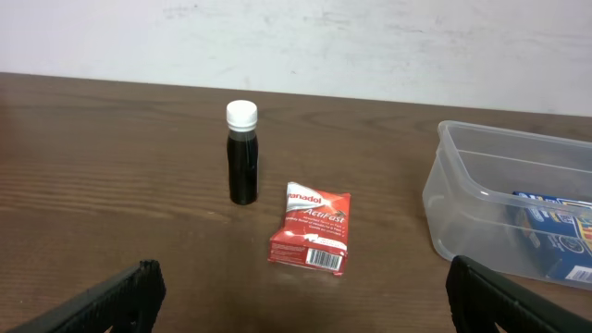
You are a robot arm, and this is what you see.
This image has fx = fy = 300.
For a robot that picked up the white cap at column 241, row 109, which way would it carry it to reach the container at column 494, row 162, left or right in the frame? Answer in JSON.
=> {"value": "right"}
Looking at this image, is the white cap at column 241, row 109 narrow enough for a gripper whose fingers open to 0.6in? Answer in JSON.
=> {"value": false}
To bring the white cap at column 241, row 109 over to the container at column 494, row 162, does the robot need to move it down or up in the image? Answer in JSON.
=> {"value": "down"}
